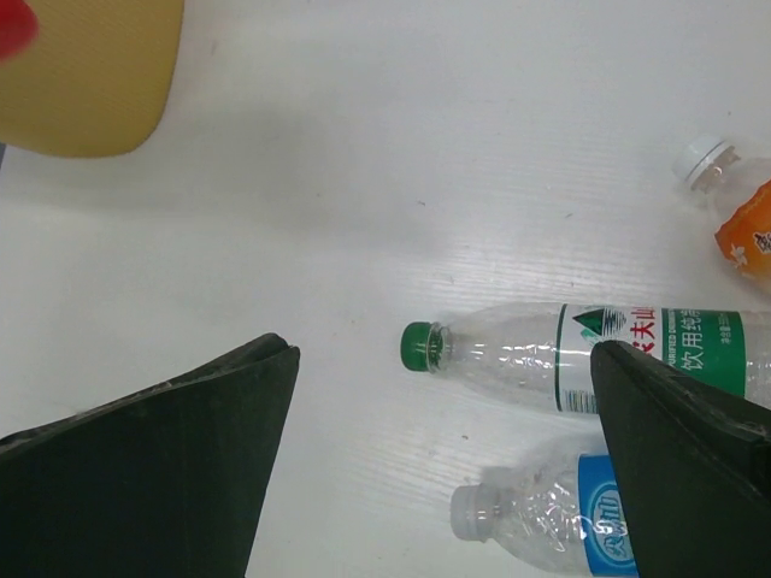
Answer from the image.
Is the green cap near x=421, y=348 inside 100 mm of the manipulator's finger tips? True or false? false
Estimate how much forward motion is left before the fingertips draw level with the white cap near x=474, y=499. To be level with the white cap near x=474, y=499, the gripper must still advance 18 mm.
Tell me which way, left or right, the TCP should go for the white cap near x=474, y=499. In the photo, the white cap near x=474, y=499 is found to the right of the gripper.
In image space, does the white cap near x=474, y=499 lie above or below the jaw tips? The white cap near x=474, y=499 appears below the jaw tips in the image.
